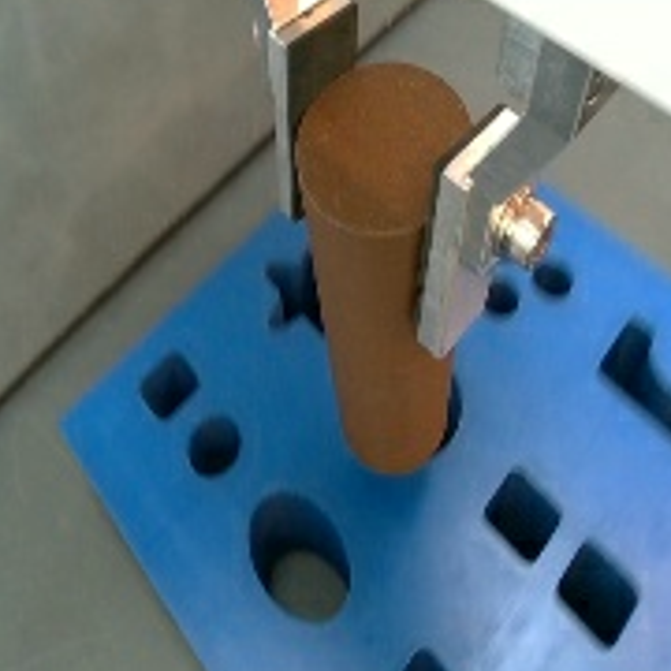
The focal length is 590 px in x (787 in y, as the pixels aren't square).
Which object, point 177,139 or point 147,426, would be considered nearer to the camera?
point 147,426

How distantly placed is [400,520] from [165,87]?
25.1 cm

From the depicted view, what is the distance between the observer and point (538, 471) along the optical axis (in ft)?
0.743

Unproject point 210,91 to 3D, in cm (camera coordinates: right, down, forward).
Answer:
(-7.9, -11.6, 37.4)

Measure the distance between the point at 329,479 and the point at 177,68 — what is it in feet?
0.760

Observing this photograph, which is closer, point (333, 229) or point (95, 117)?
point (333, 229)

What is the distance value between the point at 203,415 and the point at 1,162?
6.65 inches

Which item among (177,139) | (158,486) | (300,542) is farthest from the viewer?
(177,139)

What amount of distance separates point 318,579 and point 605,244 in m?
0.179

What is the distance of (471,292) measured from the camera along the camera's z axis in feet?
0.446

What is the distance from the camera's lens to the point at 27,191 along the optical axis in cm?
32.1

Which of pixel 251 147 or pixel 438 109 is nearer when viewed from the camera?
pixel 438 109

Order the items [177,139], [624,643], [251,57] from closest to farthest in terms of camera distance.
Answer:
[624,643] → [177,139] → [251,57]

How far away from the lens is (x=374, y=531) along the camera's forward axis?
0.221 m

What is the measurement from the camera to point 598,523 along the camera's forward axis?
0.706ft

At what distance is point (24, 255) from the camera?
0.320 meters

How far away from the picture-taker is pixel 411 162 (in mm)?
134

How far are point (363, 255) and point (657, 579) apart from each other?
0.153m

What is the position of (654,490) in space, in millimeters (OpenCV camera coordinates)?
(122, 44, 219)

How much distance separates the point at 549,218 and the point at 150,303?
27.4 centimetres

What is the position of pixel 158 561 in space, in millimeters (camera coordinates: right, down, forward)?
(-68, 65, 221)

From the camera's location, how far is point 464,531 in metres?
0.218

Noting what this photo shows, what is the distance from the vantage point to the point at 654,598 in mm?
201
